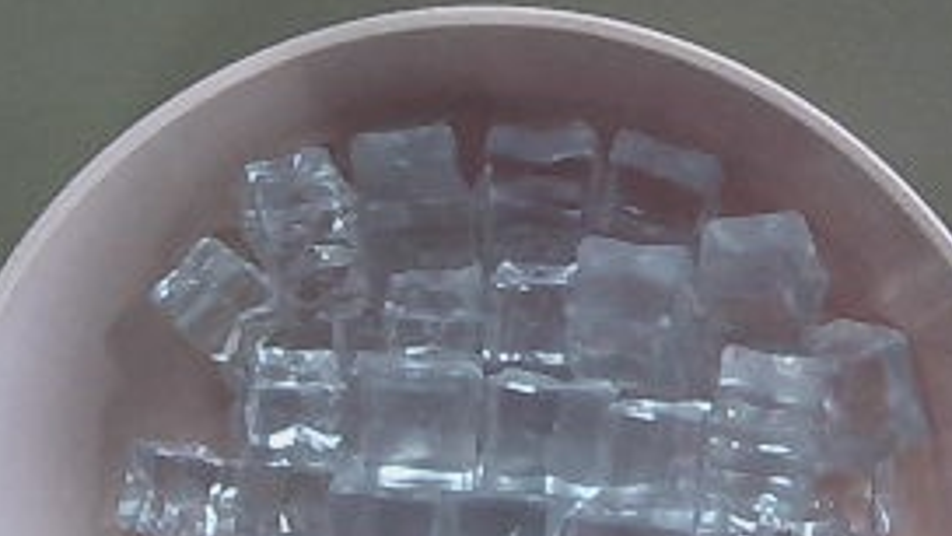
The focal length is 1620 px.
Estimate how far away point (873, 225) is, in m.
0.296
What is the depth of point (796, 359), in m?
0.320
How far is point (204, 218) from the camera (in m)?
0.323
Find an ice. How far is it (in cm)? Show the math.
Pixel: (659, 190)
Edges: (604, 177), (711, 212)
Size in the image = sqrt((711 - 604)**2 + (212 - 177)**2) = 113 px
True size ~ 2.3 cm
Distance = focal length * true size / size in the image = 1620 * 2.3 / 113 = 33.0 cm
